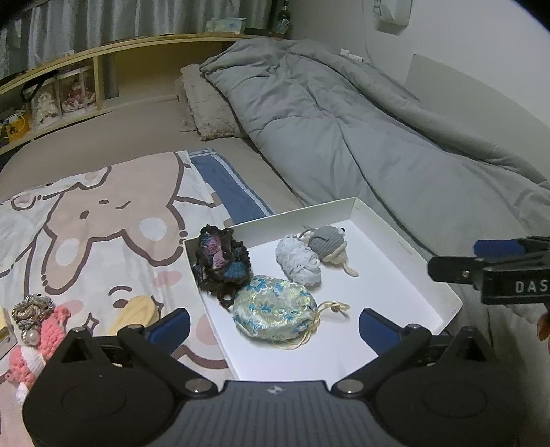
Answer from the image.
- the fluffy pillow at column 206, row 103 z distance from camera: 69.7 cm
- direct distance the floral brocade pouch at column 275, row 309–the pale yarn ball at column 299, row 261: 7.7 cm
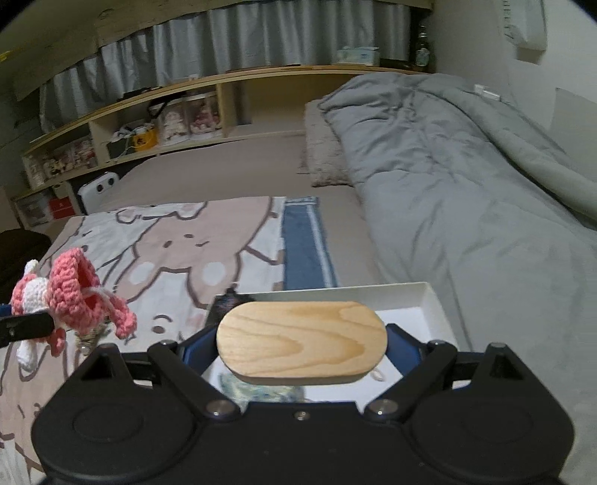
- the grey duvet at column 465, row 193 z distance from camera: 41.1 cm
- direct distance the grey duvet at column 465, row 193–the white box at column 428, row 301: 20.5 cm
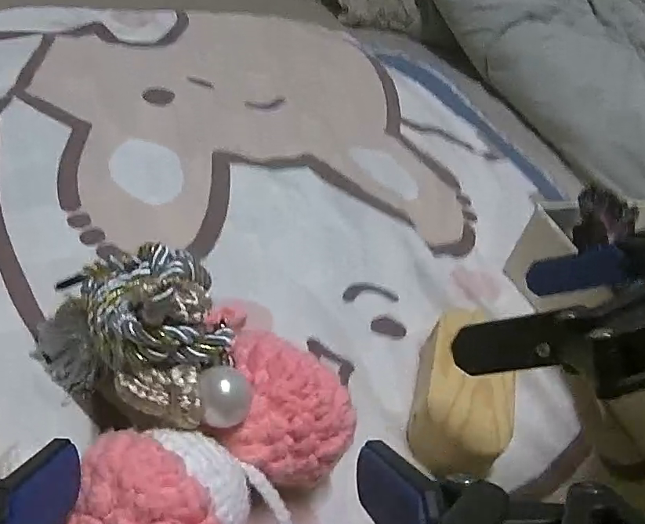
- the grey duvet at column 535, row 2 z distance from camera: 66.9 cm
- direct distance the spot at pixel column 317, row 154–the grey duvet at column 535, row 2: 47.4 cm
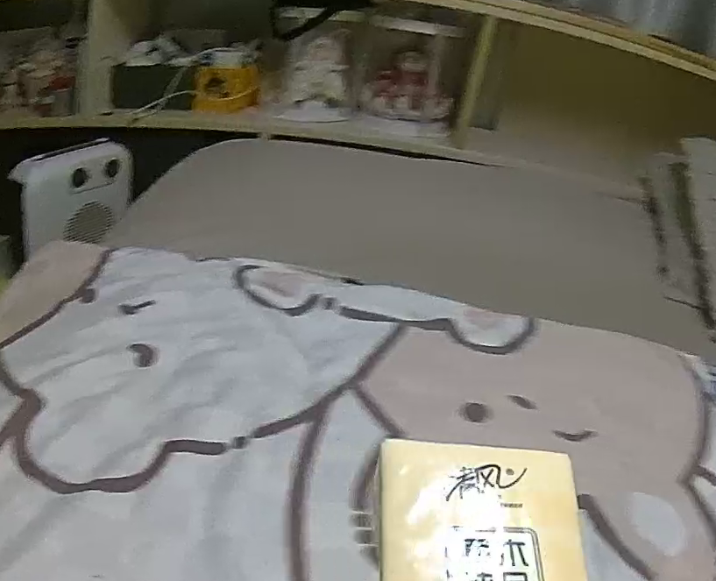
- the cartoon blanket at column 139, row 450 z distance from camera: 42.7 cm
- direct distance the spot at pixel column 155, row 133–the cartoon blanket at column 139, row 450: 89.2 cm
